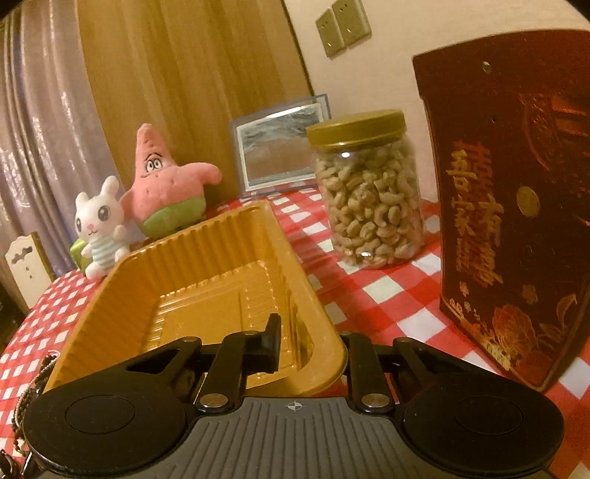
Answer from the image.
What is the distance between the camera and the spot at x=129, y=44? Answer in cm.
39.8

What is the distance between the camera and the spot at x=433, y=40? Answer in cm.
19.7

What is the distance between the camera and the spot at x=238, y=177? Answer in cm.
54.5

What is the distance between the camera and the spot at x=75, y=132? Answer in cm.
102.1

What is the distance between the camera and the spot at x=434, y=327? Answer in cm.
16.6

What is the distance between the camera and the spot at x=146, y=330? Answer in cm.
23.6

